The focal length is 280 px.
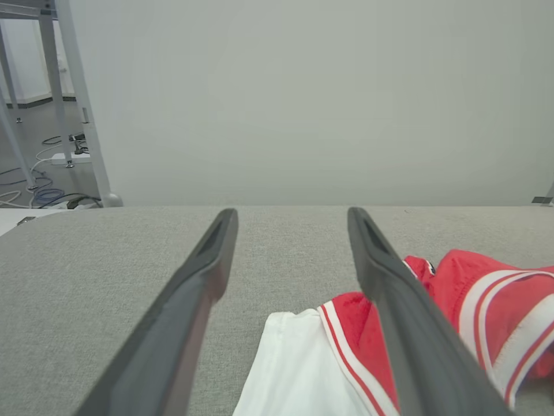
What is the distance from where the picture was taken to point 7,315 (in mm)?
260

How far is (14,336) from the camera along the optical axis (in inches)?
9.49

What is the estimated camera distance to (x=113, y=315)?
0.26 metres

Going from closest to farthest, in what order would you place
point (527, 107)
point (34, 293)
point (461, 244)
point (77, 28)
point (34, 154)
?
point (34, 293) → point (461, 244) → point (77, 28) → point (527, 107) → point (34, 154)

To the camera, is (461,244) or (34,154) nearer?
(461,244)

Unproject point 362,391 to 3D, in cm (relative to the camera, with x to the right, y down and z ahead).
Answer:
(6.5, 14.0, 21.6)

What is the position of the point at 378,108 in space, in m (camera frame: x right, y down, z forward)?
(0.223, -0.220, 0.610)

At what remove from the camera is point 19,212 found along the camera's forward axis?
746mm

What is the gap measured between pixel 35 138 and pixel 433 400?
2.37 meters

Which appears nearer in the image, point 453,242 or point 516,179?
point 453,242

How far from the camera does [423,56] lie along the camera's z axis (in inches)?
21.91

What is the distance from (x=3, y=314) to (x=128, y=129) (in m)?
0.46

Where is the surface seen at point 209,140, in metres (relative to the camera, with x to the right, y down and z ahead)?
(-0.154, -0.155, 0.638)

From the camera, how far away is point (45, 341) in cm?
23.8

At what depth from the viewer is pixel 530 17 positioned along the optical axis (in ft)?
1.70

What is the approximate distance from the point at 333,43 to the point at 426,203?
47.3 centimetres

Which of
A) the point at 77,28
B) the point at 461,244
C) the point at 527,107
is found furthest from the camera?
the point at 527,107

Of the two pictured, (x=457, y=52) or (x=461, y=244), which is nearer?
(x=461, y=244)

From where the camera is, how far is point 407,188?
718 millimetres

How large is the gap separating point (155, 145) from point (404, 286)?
671 mm

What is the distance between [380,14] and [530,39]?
0.33 metres

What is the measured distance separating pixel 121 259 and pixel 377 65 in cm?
57.4

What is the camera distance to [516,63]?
1.851 ft
